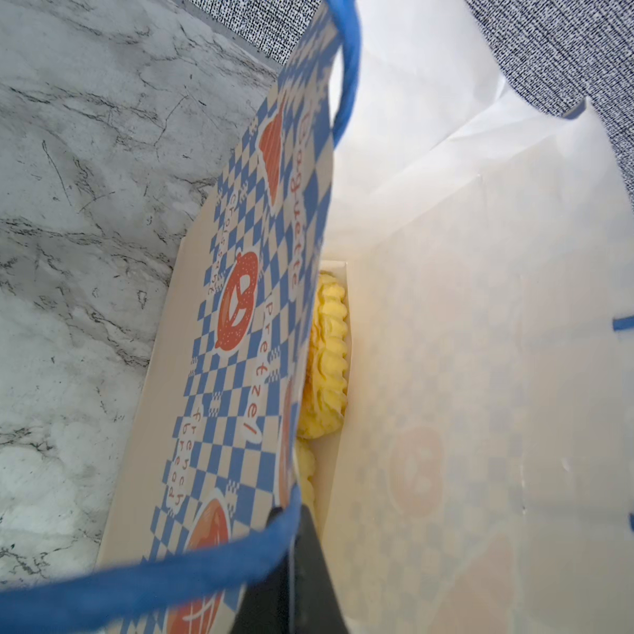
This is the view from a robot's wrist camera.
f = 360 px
Query: To point the jaws dead-on at the paper bag @ (256, 339), how much should they move horizontally and vertically in the gripper frame in cm? Tell me briefly.
Result: Shift it 0.6 centimetres left and 3.2 centimetres up.
Query: What forward advance puts the fingertips level with the paper bag @ (256, 339) in cm? Tell me briefly.
Result: The paper bag @ (256, 339): 3.7 centimetres.
